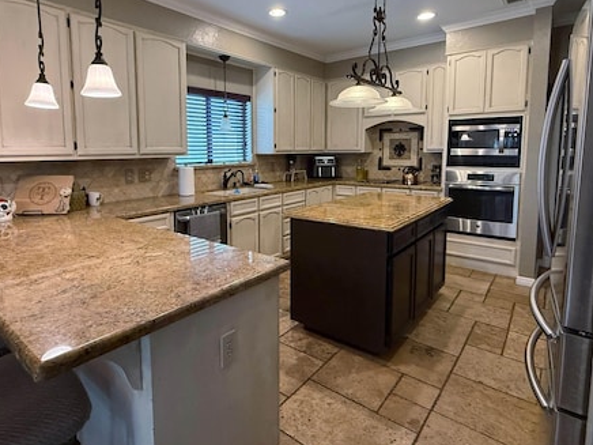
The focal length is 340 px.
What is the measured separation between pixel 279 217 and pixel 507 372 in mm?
2493

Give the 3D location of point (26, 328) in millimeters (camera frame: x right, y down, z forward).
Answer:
(-698, 270, 843)

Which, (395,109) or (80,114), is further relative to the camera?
(395,109)

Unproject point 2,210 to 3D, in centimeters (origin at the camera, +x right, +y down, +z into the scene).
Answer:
(-199, -8, 210)

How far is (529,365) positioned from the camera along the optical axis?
1459 mm

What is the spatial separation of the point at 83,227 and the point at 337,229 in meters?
1.63

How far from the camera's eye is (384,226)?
2.25 meters

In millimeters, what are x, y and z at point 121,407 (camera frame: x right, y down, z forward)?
(-586, 603, 1155)

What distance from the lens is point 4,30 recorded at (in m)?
1.89

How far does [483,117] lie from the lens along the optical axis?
3834 mm

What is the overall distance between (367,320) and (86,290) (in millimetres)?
1805

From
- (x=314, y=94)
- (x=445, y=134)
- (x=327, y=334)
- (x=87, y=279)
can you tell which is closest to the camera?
(x=87, y=279)

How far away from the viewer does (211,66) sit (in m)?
3.84

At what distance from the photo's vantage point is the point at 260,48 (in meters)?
3.95

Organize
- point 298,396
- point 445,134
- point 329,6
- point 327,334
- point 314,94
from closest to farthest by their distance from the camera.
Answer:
1. point 298,396
2. point 327,334
3. point 329,6
4. point 445,134
5. point 314,94

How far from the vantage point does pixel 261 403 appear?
1477 millimetres

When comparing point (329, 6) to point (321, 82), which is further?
point (321, 82)

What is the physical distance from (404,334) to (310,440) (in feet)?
4.11

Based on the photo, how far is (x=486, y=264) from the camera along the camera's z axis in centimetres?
412

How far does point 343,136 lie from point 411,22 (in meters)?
1.74

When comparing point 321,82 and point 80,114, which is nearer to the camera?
point 80,114

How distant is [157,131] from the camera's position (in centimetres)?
297

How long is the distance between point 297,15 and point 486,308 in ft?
10.8
